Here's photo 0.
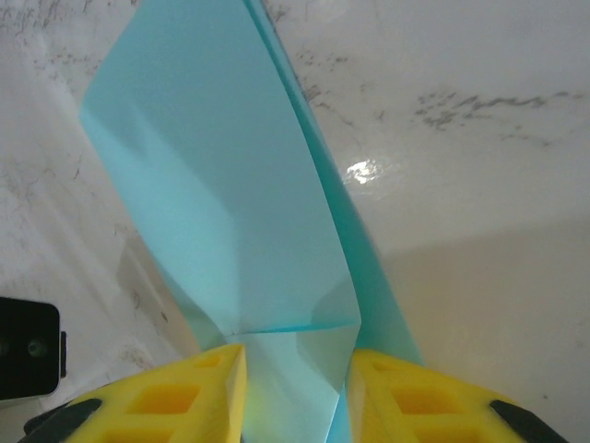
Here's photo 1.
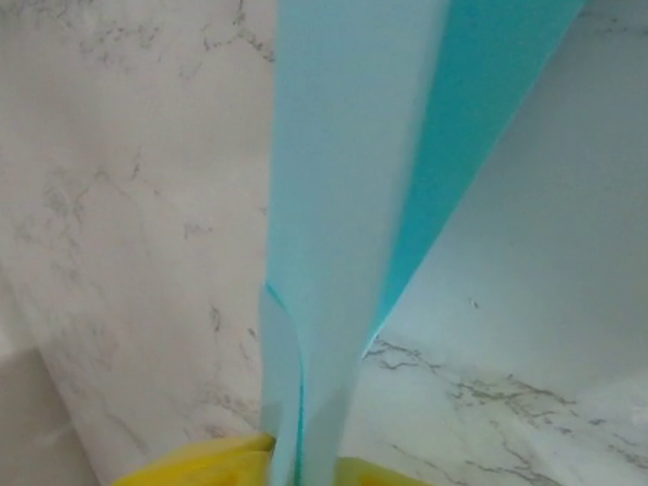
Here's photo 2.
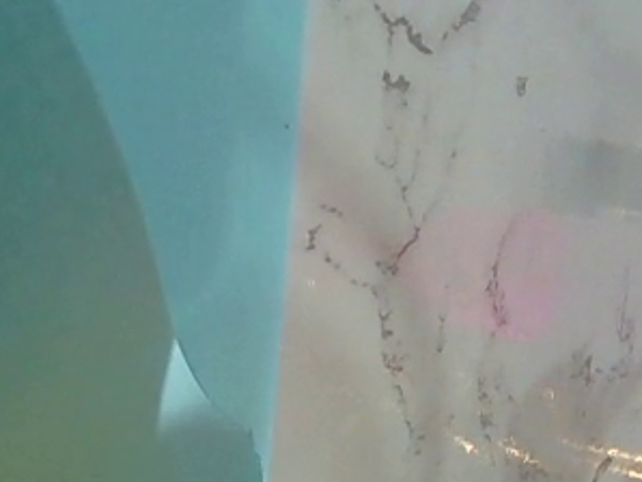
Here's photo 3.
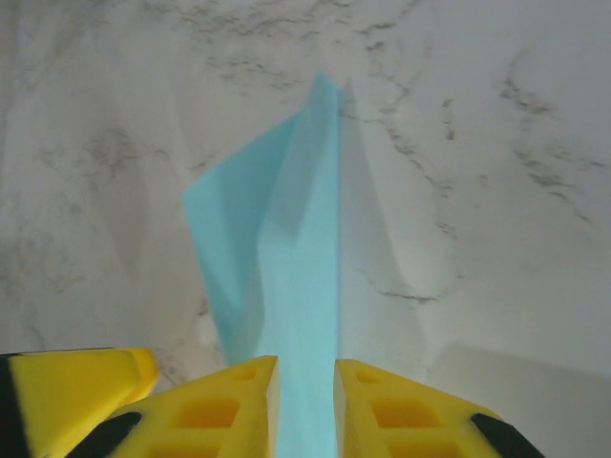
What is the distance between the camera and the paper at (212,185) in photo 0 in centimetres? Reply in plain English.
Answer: Maybe 11 centimetres.
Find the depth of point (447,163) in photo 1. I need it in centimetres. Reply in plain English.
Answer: About 11 centimetres from the camera.
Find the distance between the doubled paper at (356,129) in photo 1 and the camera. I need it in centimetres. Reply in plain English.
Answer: Roughly 13 centimetres.
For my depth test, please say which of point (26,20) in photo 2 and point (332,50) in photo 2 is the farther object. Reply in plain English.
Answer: I think point (332,50) in photo 2.
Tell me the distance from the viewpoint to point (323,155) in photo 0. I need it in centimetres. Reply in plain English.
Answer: The depth is 9 centimetres.
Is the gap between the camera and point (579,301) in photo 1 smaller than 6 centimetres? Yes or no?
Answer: no
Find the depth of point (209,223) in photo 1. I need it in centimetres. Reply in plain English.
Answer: 21 centimetres or so.
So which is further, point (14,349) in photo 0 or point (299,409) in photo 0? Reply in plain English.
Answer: Point (14,349) in photo 0 is deeper.
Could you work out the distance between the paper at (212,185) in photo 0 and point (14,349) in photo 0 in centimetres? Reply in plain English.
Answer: Just about 12 centimetres.
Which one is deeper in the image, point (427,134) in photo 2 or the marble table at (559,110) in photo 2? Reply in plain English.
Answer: The marble table at (559,110) in photo 2 is deeper.
